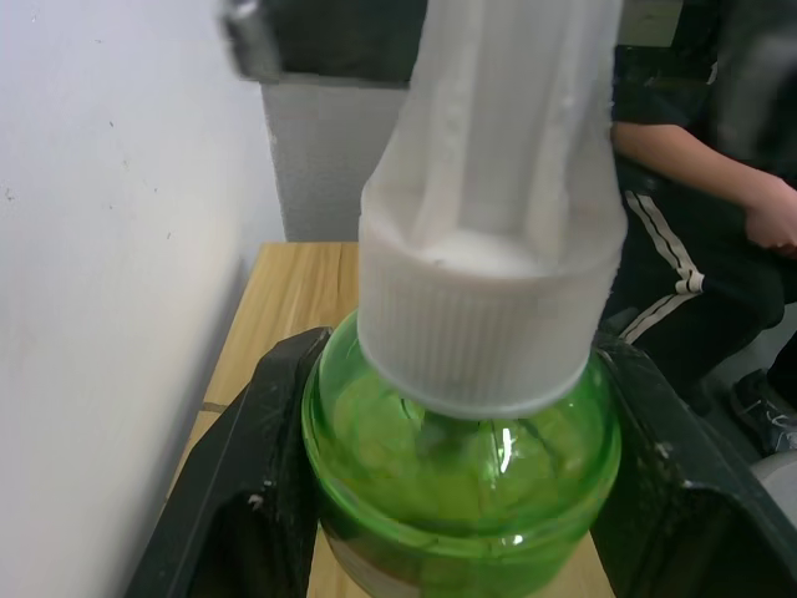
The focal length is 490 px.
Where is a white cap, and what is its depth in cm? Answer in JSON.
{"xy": [493, 221], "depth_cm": 5.4}
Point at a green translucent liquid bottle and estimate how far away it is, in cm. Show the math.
Location: (446, 507)
Endpoints: (307, 446), (605, 498)
Apparent size = √((605 - 307)² + (498 - 446)²) = 303 px
Real size ≈ 3.9 cm
Distance from the camera = focal length · real size / apparent size = 490 · 3.9 / 303 = 6.3 cm
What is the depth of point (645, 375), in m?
0.07
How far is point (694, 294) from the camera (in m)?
0.83
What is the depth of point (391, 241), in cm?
5.6
